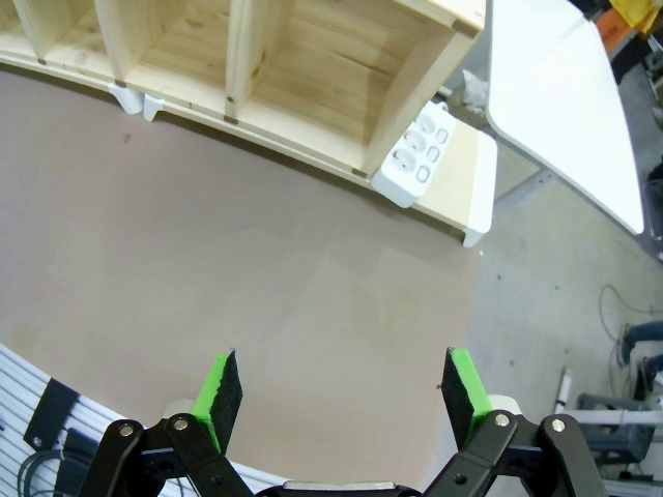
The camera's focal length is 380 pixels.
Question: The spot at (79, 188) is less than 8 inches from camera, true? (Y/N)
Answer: N

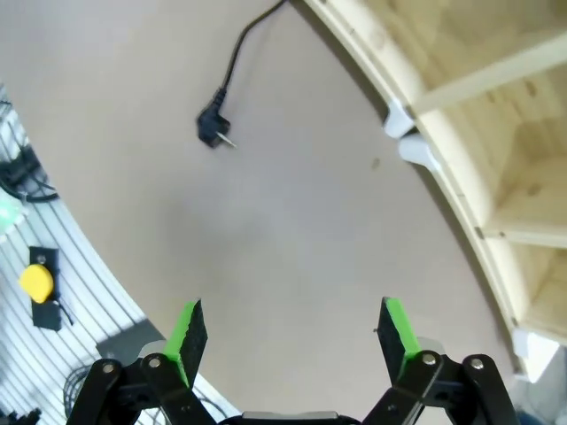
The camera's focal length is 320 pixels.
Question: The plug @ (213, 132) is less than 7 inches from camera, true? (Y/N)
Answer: N

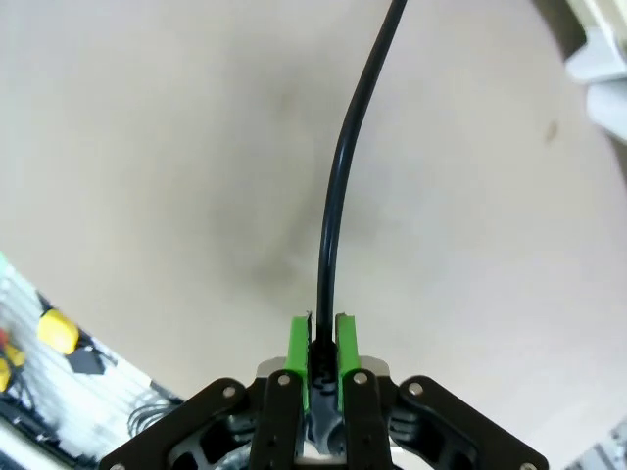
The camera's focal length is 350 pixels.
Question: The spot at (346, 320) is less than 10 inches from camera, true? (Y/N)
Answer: Y

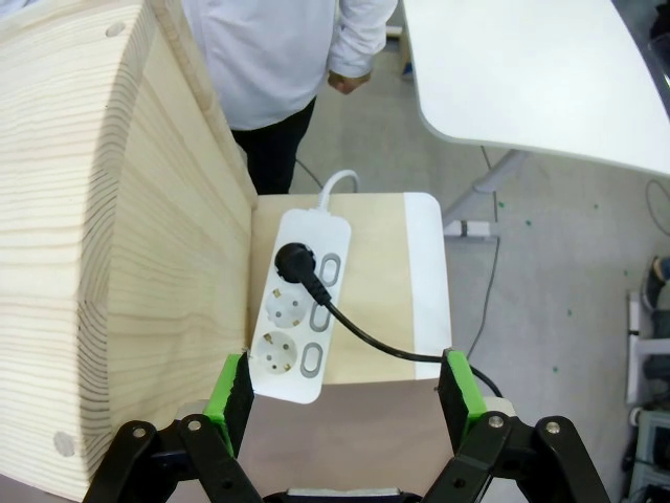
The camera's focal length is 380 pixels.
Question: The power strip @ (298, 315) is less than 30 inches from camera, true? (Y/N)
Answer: Y

